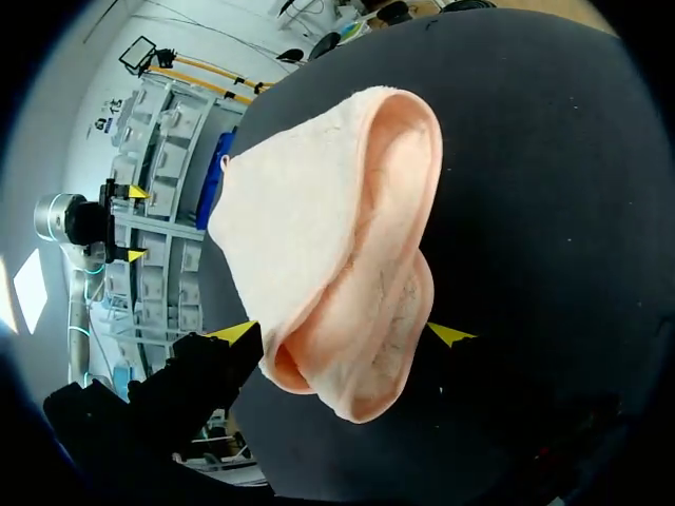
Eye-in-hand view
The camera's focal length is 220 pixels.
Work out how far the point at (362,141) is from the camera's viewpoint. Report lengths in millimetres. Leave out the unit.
87
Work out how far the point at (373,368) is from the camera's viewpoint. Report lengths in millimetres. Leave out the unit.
95
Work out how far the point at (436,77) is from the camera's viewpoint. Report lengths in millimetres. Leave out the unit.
110
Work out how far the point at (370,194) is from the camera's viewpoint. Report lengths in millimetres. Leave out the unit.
102
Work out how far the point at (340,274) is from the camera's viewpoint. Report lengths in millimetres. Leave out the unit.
104
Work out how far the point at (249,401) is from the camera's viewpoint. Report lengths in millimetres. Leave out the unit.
263
